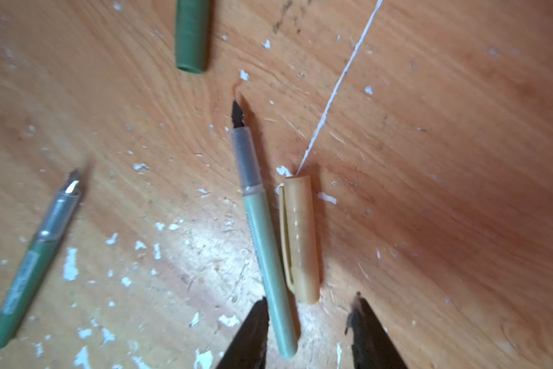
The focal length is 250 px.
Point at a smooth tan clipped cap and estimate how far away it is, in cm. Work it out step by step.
Location: (301, 238)
Edge pixels: (291, 176), (307, 304)
Span in pixels = sqrt((307 - 291)^2 + (304 - 176)^2) = 129 px
Physical span: about 6.1 cm
Depth = focal length * physical span / span in pixels = 250 * 6.1 / 129 = 11.8 cm
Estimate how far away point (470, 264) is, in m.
0.12
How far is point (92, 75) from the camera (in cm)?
14.1
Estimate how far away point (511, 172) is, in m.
0.11
